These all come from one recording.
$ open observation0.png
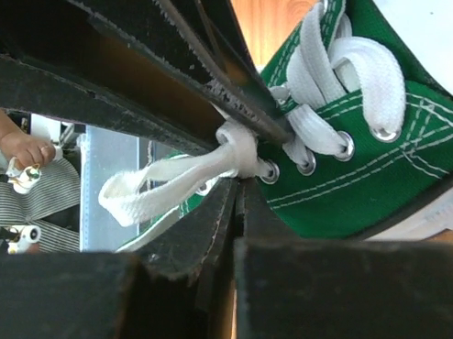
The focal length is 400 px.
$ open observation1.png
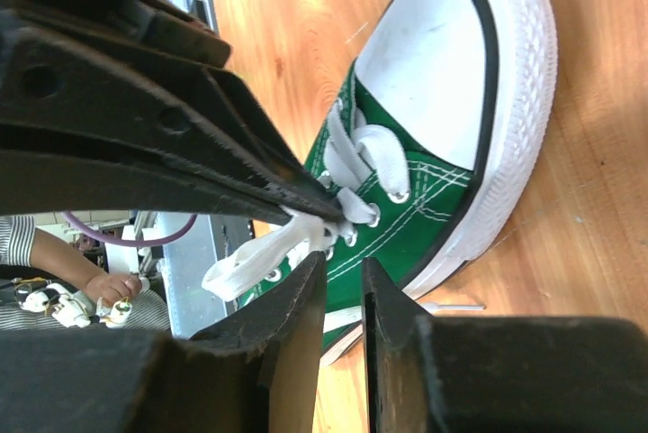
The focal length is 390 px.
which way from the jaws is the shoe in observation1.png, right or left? right
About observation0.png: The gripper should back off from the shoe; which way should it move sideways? left
